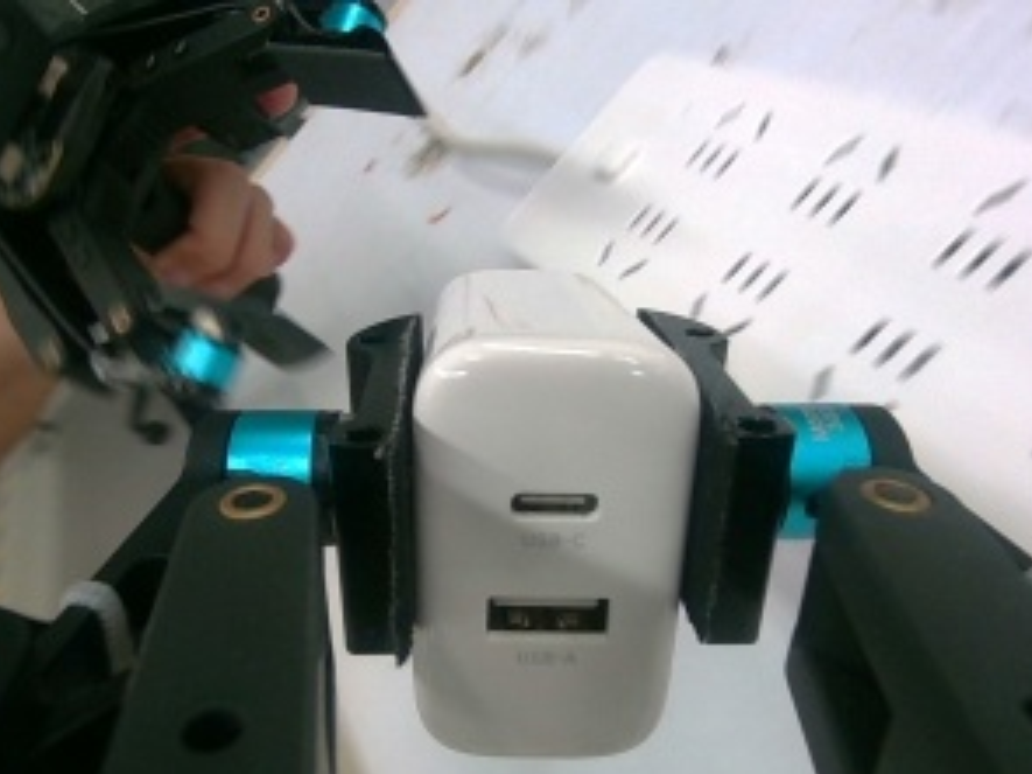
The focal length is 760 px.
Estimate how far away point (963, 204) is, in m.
0.166
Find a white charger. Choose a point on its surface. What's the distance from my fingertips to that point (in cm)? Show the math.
Where the fingertips would meet: pixel (528, 463), depth ≈ 11.2 cm
White charger: pixel (557, 404), depth ≈ 8.8 cm
Forward = object depth - fingertip depth = 8.8 - 11.2 = -2.4 cm
Right of the fingertips ≈ 0.2 cm
Down from the fingertips ≈ -0.8 cm
Distance = √(forward² + right² + down²) = √((-2.4)² + 0.2² + (-0.8)²) = 2.5 cm
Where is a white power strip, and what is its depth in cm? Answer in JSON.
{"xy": [946, 271], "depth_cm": 16.1}
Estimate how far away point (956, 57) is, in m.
0.221
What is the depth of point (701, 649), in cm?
18.7
